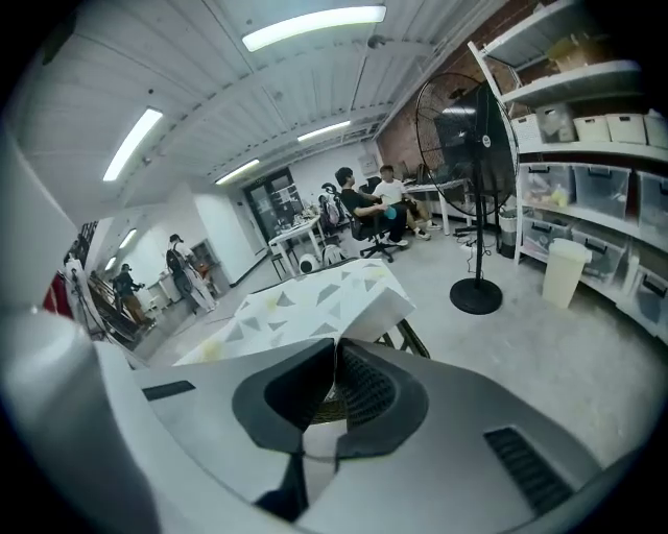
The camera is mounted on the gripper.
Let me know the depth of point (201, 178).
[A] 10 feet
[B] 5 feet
A
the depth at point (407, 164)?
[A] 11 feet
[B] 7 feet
A
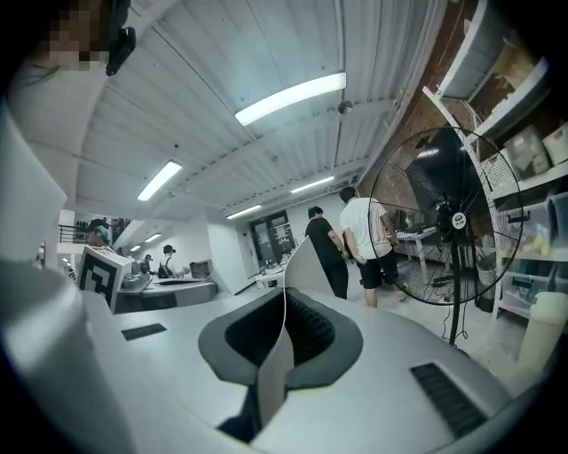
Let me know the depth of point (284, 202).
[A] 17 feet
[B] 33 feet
A
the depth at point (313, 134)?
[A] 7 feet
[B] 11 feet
A
